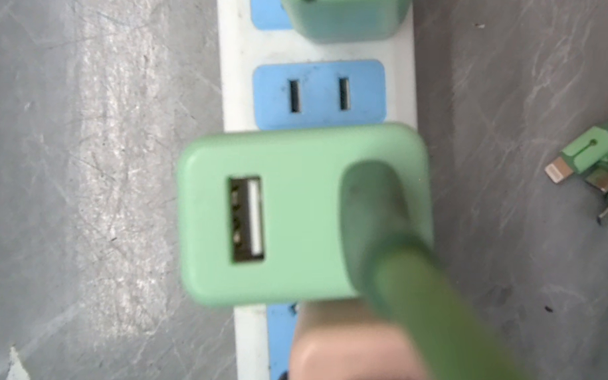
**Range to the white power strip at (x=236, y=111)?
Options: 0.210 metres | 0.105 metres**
0.105 metres

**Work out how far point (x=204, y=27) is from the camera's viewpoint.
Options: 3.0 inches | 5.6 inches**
5.6 inches

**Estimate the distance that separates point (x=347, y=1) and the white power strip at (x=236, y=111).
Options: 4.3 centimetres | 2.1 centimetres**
4.3 centimetres

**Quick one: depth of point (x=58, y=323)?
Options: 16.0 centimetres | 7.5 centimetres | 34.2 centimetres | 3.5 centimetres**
16.0 centimetres

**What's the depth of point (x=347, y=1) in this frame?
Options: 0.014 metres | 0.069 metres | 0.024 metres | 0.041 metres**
0.069 metres

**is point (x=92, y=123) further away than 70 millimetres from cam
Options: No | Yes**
Yes

